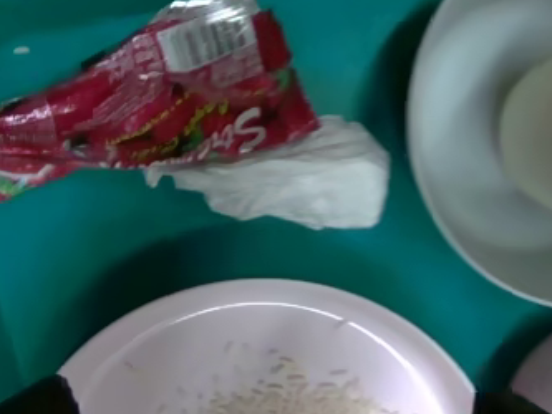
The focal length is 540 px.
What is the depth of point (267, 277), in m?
0.212
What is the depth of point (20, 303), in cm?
20.7
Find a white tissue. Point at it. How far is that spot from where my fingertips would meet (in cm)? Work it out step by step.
Where the fingertips would meet: pixel (269, 406), depth ≈ 9.5 cm
White tissue: pixel (312, 182), depth ≈ 17.3 cm
Forward = object depth - fingertip depth = 17.3 - 9.5 = 7.8 cm
Right of the fingertips ≈ 1.3 cm
Down from the fingertips ≈ -4.4 cm
Straight-line distance = sqrt(forward^2 + right^2 + down^2) = sqrt(7.8^2 + 1.3^2 + (-4.4)^2) = 9.0 cm
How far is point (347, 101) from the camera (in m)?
0.206
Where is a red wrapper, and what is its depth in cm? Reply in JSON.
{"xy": [191, 98], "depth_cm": 17.4}
